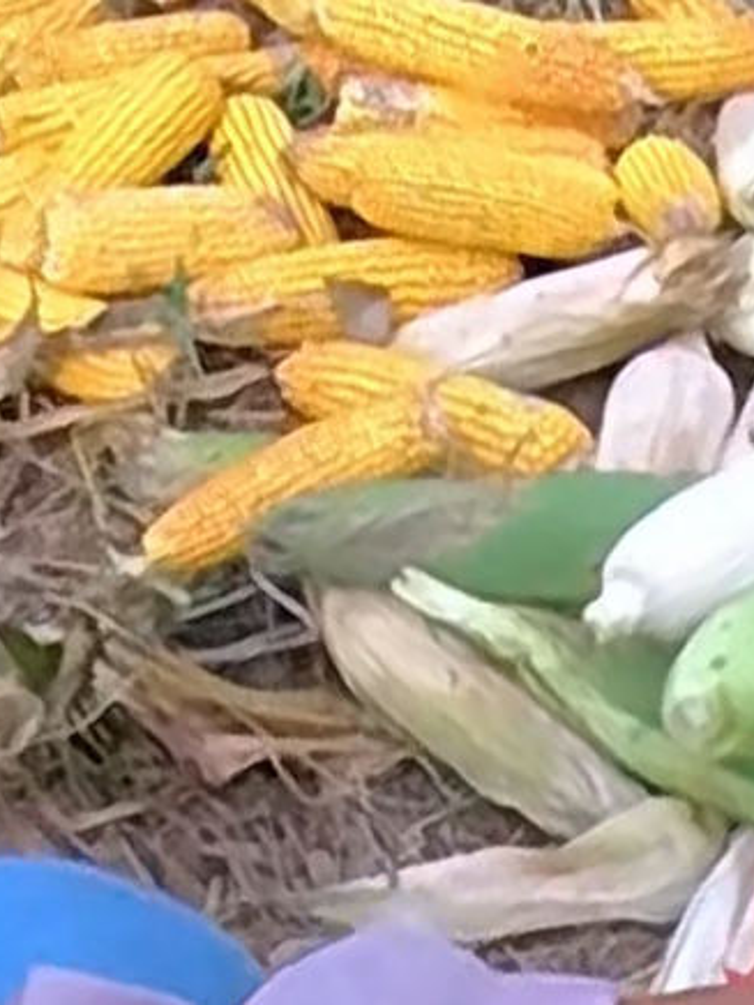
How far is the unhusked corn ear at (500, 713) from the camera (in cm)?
90.8
